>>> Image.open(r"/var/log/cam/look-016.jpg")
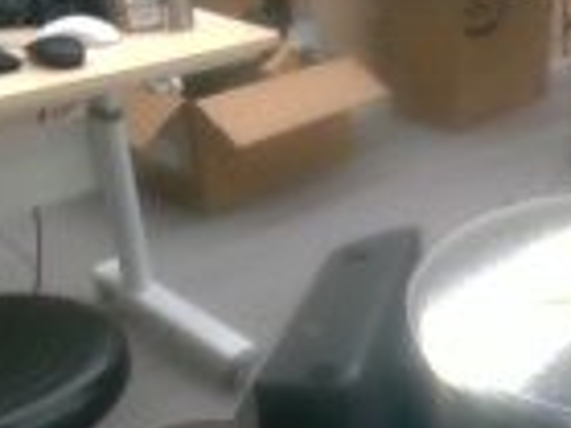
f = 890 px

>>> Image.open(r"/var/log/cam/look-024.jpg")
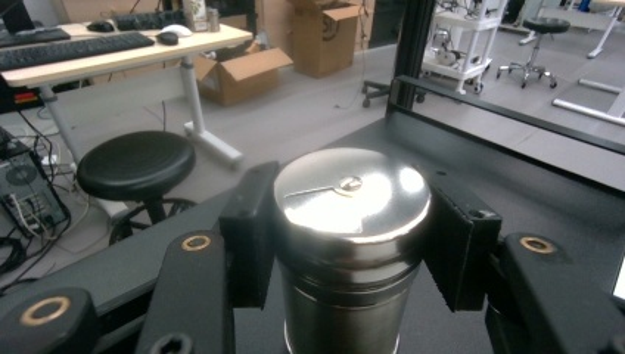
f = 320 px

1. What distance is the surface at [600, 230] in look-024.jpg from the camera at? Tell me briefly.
It's roughly 0.6 ft from the lens.
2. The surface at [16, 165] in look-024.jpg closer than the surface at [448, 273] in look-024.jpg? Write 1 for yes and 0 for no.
0
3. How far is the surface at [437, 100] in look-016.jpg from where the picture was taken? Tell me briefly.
It's 9.0 ft away.
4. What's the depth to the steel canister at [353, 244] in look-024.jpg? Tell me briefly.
The camera is 0.2 ft from the steel canister at [353, 244] in look-024.jpg.
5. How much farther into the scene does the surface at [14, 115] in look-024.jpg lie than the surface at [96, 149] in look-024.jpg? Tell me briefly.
by 3.4 ft
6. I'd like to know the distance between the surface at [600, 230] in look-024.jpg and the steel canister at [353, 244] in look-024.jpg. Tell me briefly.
They're about 0.7 ft apart.
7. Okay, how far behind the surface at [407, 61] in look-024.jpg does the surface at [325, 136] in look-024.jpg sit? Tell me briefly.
The surface at [325, 136] in look-024.jpg is 2.0 ft farther back.
